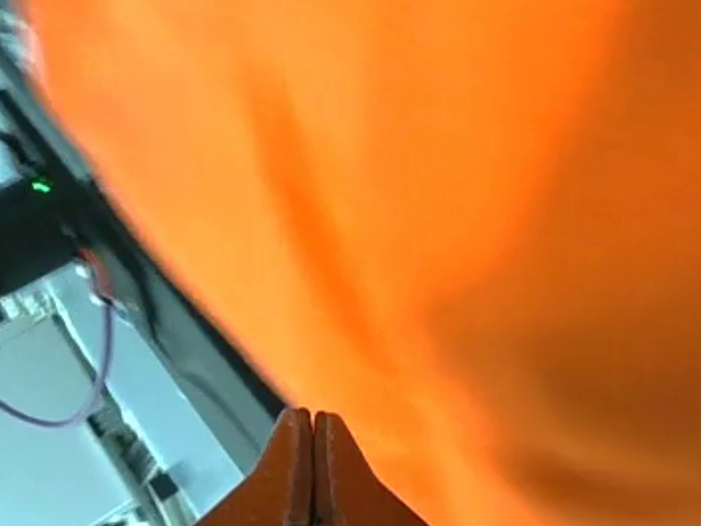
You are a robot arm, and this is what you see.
the point at x=164, y=313 range from camera: 0.440 metres
point-to-point distance the point at x=694, y=393–the point at x=389, y=76: 0.069 metres
closer to viewer the point at x=94, y=242 vs the point at x=694, y=393: The point at x=694, y=393
depth of the point at x=457, y=299: 0.143 metres
est. distance the point at x=94, y=242 to the point at x=582, y=256: 0.411 metres
